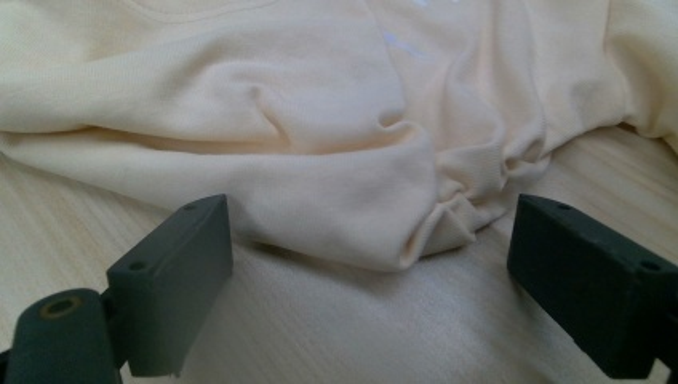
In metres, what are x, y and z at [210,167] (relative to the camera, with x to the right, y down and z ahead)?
(-0.035, -0.007, 0.095)

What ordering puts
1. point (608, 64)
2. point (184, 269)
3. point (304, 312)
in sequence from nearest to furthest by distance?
1. point (184, 269)
2. point (304, 312)
3. point (608, 64)

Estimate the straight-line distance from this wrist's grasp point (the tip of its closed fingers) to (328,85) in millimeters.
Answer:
46

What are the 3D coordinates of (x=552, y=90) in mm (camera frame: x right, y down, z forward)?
(70, -33, 112)

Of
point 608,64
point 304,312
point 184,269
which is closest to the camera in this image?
point 184,269

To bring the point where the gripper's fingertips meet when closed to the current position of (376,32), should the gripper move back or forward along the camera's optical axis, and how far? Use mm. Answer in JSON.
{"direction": "forward", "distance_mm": 24}

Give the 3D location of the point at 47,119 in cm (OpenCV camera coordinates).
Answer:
(-8.5, -2.2, 10.0)

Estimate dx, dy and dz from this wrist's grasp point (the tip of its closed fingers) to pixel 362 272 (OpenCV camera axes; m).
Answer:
(-0.002, 0.014, -0.014)

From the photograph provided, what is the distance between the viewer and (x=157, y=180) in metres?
0.097

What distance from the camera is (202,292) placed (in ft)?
0.240

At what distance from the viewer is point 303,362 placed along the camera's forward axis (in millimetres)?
88

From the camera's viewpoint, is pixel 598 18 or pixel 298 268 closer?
pixel 298 268

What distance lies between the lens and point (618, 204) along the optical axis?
10.8 cm

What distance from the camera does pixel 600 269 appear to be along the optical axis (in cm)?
6.3

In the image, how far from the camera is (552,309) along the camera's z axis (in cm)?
7.5

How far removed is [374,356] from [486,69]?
107 mm

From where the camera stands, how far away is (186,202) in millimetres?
97

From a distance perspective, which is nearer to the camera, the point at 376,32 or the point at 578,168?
the point at 578,168

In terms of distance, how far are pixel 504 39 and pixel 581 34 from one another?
0.026m

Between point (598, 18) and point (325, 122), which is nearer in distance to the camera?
point (325, 122)

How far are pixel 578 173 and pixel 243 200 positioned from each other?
0.351 ft

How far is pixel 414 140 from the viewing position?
0.093 meters

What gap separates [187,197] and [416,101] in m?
0.084

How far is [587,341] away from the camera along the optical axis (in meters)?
0.067

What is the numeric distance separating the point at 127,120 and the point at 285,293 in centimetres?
6.7

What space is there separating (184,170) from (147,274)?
0.046 m

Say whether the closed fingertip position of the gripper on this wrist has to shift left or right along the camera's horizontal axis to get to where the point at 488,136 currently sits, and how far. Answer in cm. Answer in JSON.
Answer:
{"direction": "right", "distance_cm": 3.4}
